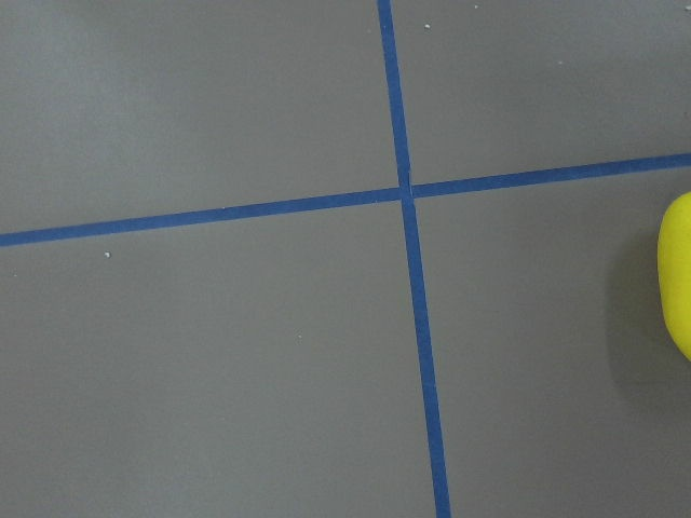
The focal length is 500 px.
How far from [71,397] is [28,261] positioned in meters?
0.110

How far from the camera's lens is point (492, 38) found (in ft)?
1.217

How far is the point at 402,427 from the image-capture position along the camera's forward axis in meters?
0.358

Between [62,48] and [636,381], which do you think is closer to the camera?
[636,381]

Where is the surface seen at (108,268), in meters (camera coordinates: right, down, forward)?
(-0.180, 0.005, 0.380)

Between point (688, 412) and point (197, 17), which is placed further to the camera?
point (197, 17)

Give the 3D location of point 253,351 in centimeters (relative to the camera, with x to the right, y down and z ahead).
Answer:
(-6.8, 6.6, 36.8)

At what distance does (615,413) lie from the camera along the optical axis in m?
0.349

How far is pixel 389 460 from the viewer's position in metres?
0.357

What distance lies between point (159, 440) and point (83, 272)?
139 mm

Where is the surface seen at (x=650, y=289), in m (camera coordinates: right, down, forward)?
(0.215, 0.020, 0.352)

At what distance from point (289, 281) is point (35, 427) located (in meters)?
0.223

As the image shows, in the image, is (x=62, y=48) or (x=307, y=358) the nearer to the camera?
(x=307, y=358)

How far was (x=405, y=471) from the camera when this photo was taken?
35.5 cm

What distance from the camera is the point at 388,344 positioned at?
36.2 centimetres

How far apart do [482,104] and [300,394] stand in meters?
0.251

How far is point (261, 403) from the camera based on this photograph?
36.6cm

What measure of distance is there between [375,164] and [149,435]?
26.1cm

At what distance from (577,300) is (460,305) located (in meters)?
0.082

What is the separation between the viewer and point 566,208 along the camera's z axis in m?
0.360

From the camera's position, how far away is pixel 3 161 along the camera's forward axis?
15.45 inches
